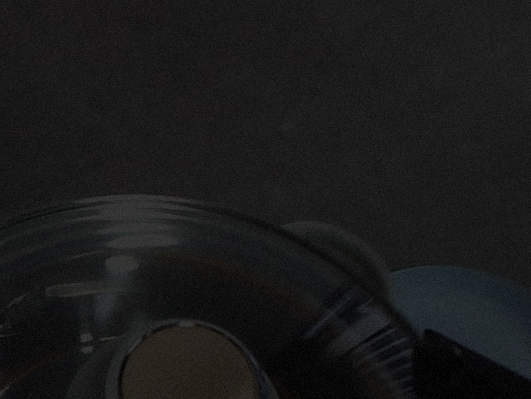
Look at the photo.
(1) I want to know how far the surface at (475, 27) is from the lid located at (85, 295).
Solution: 62.3cm
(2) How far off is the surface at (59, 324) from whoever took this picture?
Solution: 27.2cm
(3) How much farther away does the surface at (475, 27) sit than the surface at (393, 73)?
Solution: 9.9cm
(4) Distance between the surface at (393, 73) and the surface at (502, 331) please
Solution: 29.8cm
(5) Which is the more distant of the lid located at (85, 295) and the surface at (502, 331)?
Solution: the surface at (502, 331)
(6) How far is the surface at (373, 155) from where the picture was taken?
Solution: 56.5cm
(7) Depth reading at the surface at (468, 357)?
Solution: 11.8cm
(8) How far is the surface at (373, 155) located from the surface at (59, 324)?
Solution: 35.8cm
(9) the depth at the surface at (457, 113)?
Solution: 63.3cm
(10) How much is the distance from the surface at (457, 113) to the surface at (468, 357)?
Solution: 54.7cm
